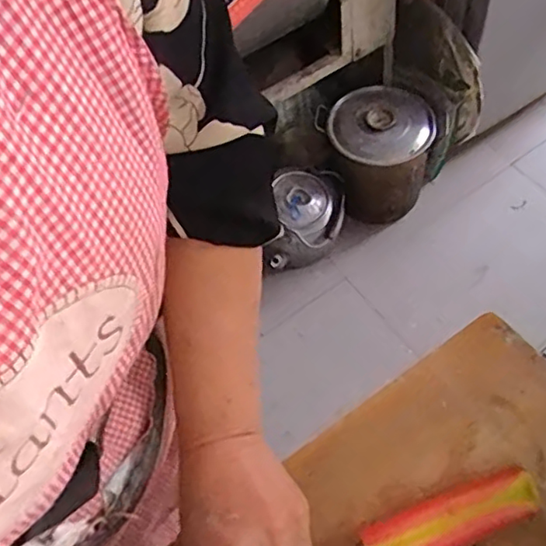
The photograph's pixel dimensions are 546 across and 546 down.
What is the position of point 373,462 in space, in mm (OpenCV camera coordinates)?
(77, 145, 454)

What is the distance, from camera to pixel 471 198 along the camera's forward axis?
1701mm

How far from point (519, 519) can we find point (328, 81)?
1.208m

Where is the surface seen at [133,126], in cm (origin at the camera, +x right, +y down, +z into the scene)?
(-5.5, -5.8, 24.0)

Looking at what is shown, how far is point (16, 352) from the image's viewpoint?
194 millimetres

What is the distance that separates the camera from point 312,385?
4.840 ft

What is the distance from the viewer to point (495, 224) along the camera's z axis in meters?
1.641

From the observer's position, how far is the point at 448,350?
0.487m

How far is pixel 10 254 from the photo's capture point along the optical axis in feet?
0.617

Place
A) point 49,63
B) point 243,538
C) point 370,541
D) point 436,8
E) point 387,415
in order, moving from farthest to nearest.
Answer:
point 436,8 → point 387,415 → point 370,541 → point 243,538 → point 49,63

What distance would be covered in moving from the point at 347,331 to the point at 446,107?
0.625m

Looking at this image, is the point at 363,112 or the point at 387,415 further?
the point at 363,112

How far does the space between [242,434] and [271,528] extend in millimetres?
66

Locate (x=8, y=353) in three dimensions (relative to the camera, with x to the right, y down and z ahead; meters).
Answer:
(-0.082, 0.025, 0.192)

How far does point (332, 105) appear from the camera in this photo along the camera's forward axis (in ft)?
4.781

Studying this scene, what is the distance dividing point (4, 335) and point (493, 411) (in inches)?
15.10

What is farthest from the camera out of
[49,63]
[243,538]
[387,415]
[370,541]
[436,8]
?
[436,8]

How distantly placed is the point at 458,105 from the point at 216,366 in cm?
127.0

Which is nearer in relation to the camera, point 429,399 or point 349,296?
point 429,399

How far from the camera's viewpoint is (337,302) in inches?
58.92

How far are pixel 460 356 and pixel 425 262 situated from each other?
1148 mm

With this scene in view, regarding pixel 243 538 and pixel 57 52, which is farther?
pixel 243 538

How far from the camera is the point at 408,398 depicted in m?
0.476
